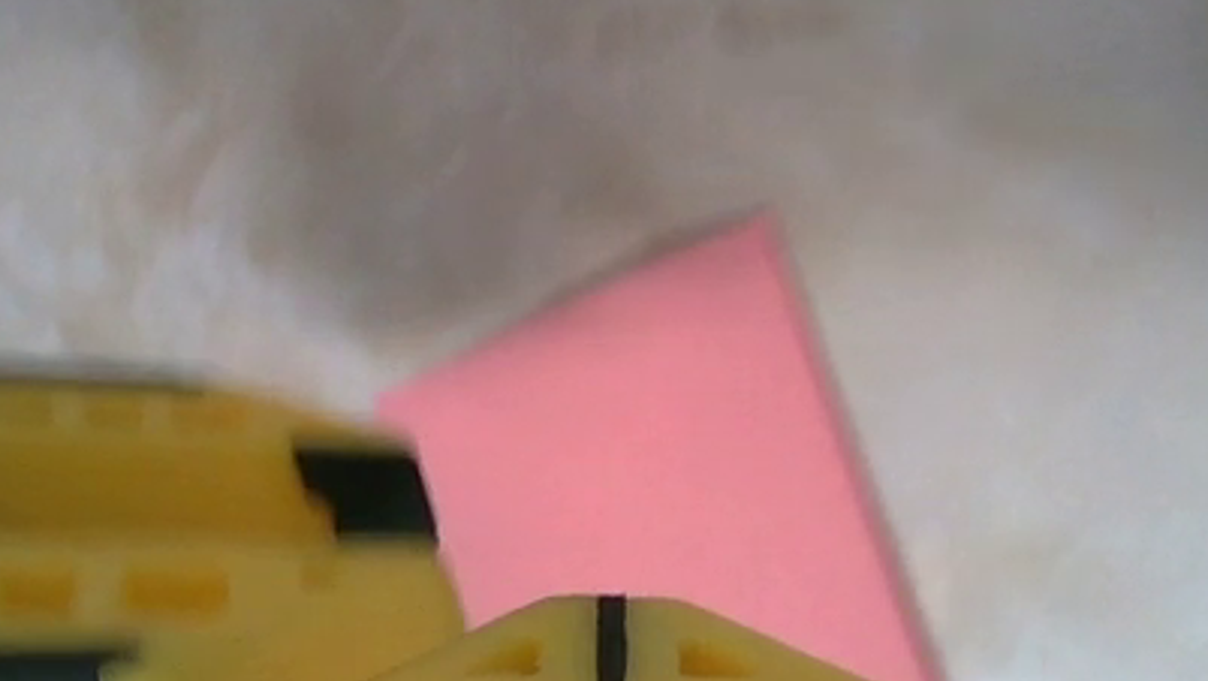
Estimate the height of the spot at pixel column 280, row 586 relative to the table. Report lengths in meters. roughly 0.074 m
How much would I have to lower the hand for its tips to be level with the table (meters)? roughly 0.066 m
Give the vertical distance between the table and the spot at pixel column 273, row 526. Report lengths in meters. roughly 0.054 m
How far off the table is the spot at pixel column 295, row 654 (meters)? roughly 0.078 m
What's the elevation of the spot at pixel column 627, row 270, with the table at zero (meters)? roughly 0.000 m
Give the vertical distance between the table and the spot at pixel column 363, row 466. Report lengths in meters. roughly 0.044 m
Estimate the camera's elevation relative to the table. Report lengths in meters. roughly 0.132 m
